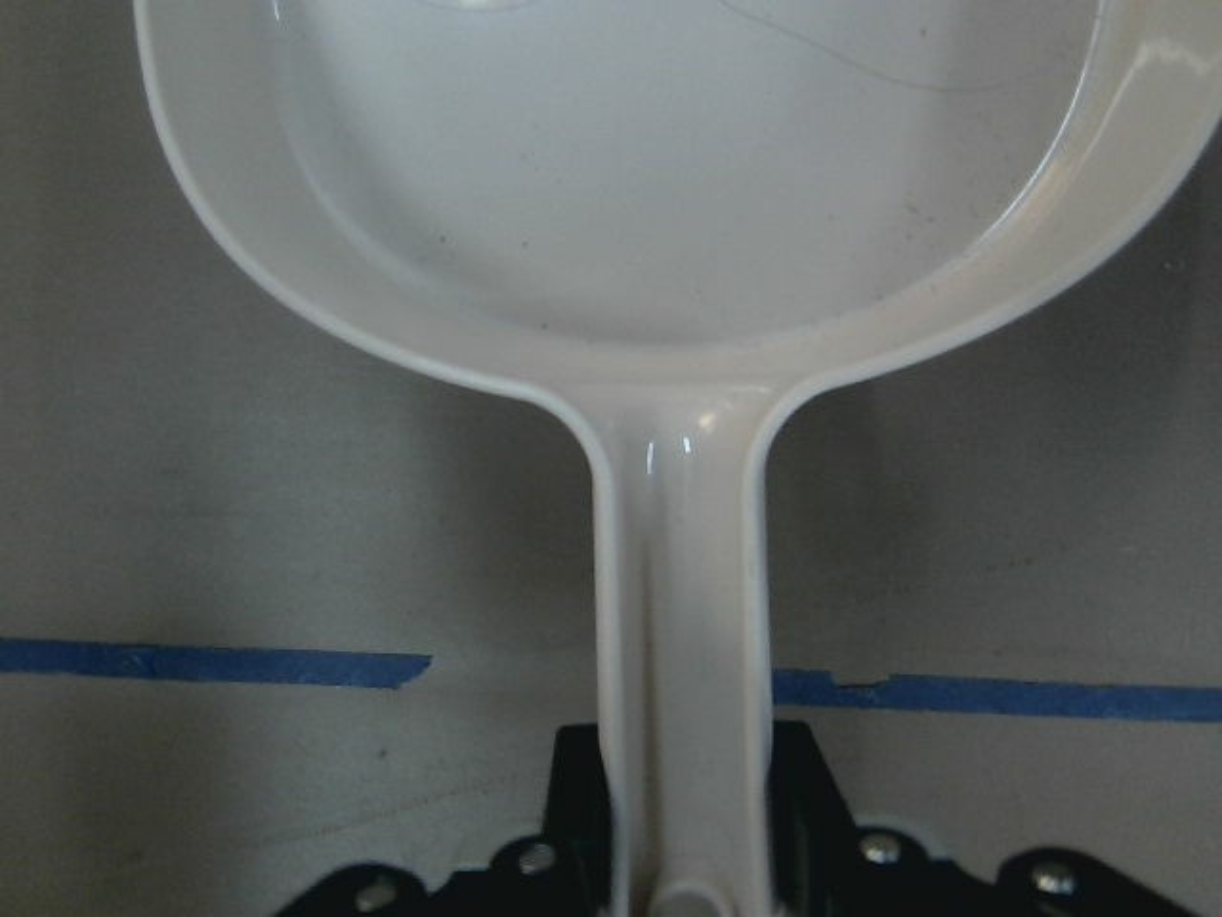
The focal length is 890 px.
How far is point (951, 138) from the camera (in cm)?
20.5
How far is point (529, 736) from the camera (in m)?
0.249
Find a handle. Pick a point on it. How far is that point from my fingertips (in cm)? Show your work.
Where the fingertips would meet: at (680, 778), depth ≈ 16.0 cm
Handle: at (676, 457), depth ≈ 16.2 cm
Forward = object depth − fingertip depth = 16.2 − 16.0 = 0.2 cm
Right of the fingertips ≈ 0.0 cm
Down from the fingertips ≈ -5.8 cm
Total distance = √(forward² + right² + down²) = √(0.2² + 0.0² + (-5.8)²) = 5.8 cm
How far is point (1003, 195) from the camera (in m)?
0.200
